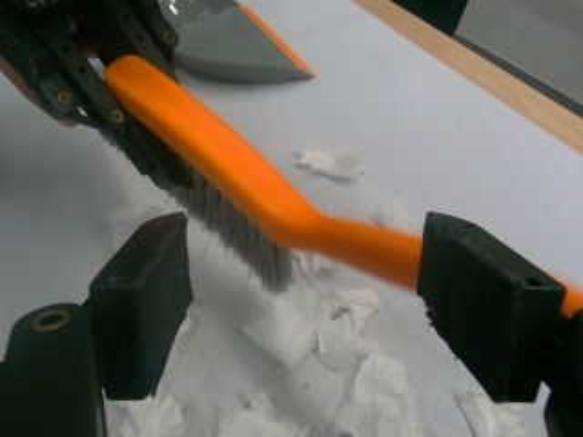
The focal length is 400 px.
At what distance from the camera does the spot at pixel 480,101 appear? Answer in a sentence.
It's 16.8 in away.
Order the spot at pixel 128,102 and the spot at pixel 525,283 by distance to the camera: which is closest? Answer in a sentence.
Pretty sure it's the spot at pixel 525,283.
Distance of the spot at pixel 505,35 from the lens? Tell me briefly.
Looks like 64.1 in.
